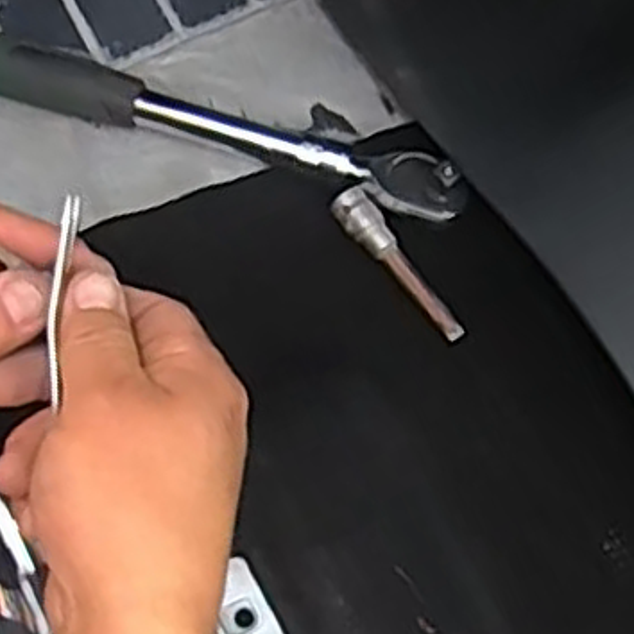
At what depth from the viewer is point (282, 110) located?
2.139 feet

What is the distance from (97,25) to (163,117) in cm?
7.7

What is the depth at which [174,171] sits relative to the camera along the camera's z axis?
0.630 m

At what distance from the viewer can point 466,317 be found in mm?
599

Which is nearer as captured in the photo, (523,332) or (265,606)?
(265,606)

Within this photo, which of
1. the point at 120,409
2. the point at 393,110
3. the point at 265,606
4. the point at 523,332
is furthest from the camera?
the point at 393,110

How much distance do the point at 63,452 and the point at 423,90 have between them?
357 millimetres

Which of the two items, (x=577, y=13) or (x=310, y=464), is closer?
(x=310, y=464)

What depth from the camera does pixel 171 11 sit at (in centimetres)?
66.9

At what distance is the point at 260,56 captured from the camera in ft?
2.177

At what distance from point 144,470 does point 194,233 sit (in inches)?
11.70

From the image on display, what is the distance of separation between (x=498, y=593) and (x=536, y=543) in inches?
1.40

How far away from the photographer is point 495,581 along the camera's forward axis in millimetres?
540

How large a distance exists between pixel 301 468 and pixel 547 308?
6.65 inches

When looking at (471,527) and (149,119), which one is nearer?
(471,527)

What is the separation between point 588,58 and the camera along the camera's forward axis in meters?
0.623

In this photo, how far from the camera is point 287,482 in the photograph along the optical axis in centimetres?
51.0

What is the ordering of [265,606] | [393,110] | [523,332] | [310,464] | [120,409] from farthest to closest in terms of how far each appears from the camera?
[393,110]
[523,332]
[310,464]
[265,606]
[120,409]

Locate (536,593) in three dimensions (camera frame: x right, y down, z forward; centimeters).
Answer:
(11.0, 13.9, 54.1)

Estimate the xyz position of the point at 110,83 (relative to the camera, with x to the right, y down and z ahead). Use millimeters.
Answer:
(-117, -131, 628)

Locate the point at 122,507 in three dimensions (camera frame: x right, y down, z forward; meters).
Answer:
(-0.060, 0.059, 0.334)

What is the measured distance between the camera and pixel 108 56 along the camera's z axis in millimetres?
654

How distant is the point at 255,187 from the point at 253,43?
0.320 feet
